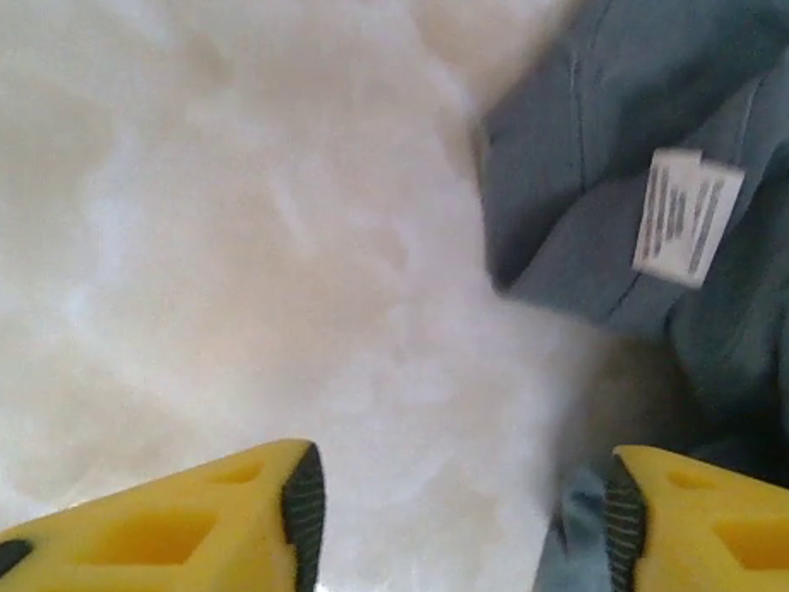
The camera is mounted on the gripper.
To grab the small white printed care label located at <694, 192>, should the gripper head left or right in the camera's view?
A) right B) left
A
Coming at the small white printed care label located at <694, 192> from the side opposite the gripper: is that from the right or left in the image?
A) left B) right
B
